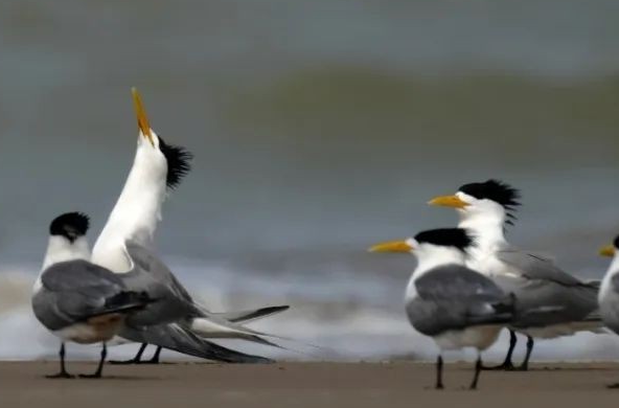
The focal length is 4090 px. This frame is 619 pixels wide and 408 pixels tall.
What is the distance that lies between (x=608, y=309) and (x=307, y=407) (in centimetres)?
181

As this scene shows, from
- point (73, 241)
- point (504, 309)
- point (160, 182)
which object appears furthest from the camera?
point (160, 182)

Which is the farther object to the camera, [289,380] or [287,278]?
[287,278]

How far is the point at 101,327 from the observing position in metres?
15.5

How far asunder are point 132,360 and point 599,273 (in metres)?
8.59

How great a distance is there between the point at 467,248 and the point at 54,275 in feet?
5.74

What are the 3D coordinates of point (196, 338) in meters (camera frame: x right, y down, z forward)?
(-0.48, 0.57, 17.30)

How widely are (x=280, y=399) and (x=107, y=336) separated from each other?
7.80ft

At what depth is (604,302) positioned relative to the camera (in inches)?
559

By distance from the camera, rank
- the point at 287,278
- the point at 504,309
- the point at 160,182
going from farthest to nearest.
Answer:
the point at 287,278, the point at 160,182, the point at 504,309

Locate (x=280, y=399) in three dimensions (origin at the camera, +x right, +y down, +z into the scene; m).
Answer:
(-0.09, 0.64, 13.39)

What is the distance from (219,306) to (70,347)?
14.0 feet

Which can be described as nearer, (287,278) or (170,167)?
(170,167)

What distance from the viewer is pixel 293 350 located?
20.1 m

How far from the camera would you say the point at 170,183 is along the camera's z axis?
19976 millimetres

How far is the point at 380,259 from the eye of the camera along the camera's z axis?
26.7m

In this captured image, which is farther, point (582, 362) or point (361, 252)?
point (361, 252)

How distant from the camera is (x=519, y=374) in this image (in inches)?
636

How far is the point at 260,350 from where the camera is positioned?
20479 millimetres

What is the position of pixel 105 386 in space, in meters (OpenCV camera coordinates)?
(-0.73, 0.65, 14.51)

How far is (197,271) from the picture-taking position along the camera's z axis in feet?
85.8

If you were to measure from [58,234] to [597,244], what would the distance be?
12597 mm

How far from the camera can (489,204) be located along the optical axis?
58.7 feet
